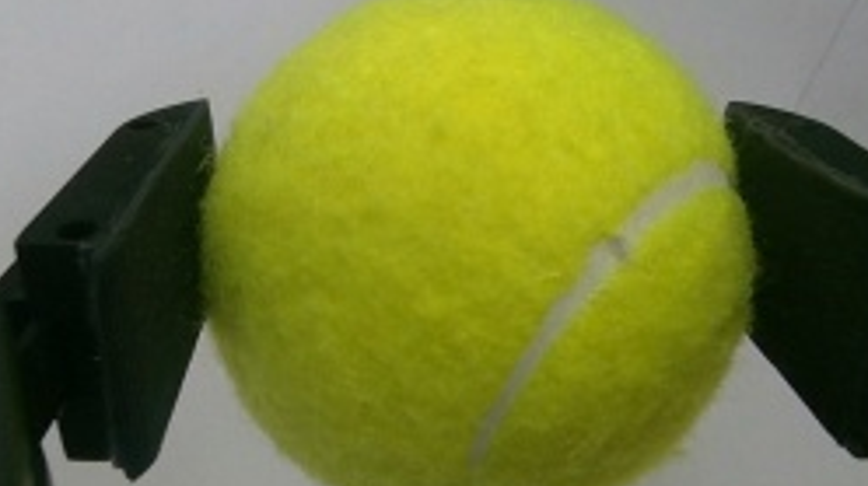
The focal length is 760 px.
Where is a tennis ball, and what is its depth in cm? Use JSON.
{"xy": [481, 243], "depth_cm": 7.9}
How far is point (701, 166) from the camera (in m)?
0.089
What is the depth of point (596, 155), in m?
0.082
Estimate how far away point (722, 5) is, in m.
0.320
